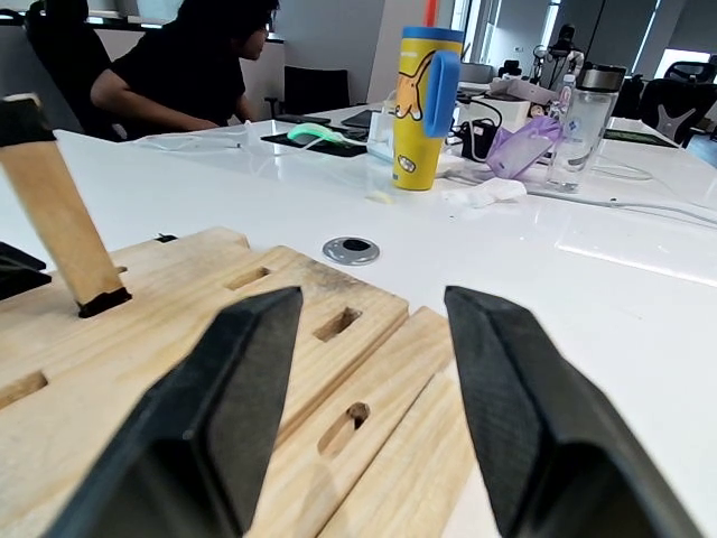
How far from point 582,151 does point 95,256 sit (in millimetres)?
633

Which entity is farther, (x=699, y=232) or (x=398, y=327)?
(x=699, y=232)

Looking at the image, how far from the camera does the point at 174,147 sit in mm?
646

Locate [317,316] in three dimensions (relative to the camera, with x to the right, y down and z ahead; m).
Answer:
(-0.030, 0.020, 0.215)

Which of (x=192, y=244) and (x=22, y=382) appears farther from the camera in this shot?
(x=192, y=244)

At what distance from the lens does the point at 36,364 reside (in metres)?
0.172

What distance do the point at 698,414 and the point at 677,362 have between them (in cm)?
4.8

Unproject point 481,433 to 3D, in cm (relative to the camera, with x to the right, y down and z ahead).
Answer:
(2.6, 3.3, 7.5)

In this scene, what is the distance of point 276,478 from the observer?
13.4cm

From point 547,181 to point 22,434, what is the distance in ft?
2.231

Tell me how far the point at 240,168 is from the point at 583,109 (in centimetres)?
54.4

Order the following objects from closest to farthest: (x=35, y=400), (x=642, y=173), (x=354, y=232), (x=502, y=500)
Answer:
(x=502, y=500)
(x=35, y=400)
(x=354, y=232)
(x=642, y=173)

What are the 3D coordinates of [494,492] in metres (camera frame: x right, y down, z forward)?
(0.027, 0.043, 0.070)

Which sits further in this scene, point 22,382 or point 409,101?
point 409,101

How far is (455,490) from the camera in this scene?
5.45 inches

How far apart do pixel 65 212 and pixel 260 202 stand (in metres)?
0.275

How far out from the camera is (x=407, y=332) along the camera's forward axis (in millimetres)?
213

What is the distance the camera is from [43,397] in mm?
156

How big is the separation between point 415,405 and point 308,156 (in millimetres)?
601

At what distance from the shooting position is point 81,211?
0.600ft

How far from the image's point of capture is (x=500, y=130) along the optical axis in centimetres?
58.8

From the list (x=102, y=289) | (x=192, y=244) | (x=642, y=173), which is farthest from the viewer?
(x=642, y=173)

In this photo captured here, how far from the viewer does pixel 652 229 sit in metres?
0.448
